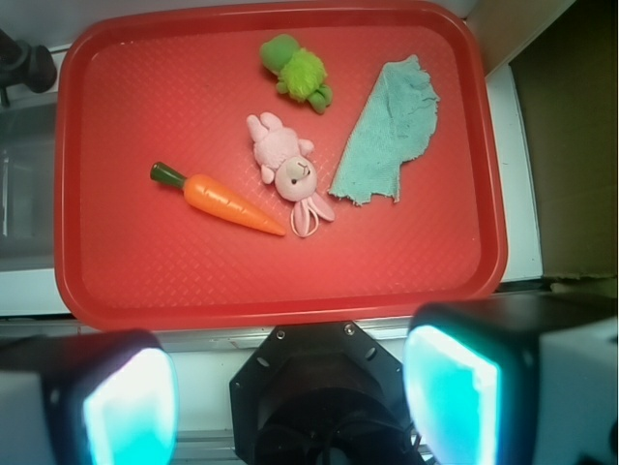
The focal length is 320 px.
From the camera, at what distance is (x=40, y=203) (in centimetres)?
28.9

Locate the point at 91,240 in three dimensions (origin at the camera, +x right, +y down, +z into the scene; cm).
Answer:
(-18.5, 0.3, 28.4)

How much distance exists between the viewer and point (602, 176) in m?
0.227

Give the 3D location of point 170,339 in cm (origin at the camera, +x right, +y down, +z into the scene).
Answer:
(-11.0, 9.2, 28.2)

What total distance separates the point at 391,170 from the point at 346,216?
0.190 ft

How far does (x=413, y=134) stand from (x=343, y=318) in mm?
180

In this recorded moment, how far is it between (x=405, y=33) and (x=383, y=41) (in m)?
0.026

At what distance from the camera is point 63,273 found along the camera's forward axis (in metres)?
0.270

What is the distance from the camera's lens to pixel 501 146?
0.305 metres

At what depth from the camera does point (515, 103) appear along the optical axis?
309 mm

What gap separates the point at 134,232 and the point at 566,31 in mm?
414

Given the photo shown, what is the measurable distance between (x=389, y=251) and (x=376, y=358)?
95 millimetres

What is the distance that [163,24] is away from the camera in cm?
29.2

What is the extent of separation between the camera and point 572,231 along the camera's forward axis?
10.35 inches

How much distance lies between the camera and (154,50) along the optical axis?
299 millimetres

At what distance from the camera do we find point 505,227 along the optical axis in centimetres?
28.5

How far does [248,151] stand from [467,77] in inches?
8.85

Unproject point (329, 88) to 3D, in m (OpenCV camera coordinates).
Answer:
(0.032, -0.135, 0.287)
